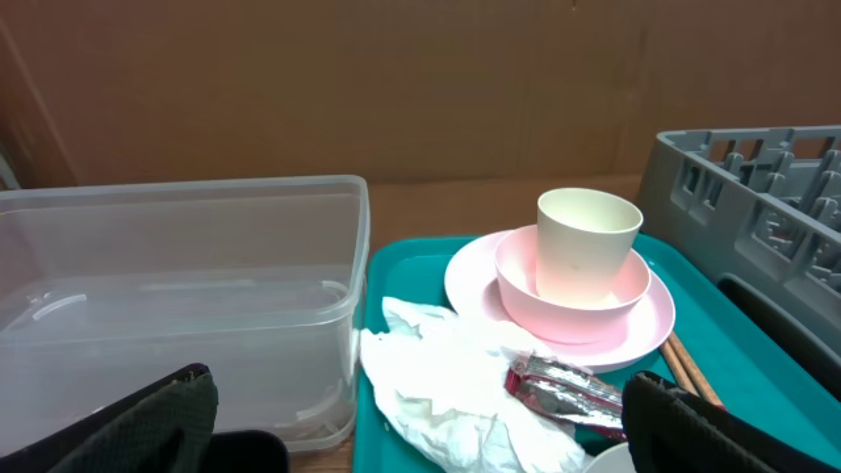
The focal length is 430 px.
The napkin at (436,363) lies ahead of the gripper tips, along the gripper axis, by 15.3 centimeters.
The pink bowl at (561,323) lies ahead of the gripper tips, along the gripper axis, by 17.6 centimeters.
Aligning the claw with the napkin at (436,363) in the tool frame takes 1.1 centimeters right and 13.3 centimeters down.
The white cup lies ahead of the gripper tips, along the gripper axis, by 24.4 centimeters.
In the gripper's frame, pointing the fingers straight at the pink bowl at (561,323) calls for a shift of 10.0 centimeters right and 11.7 centimeters down.
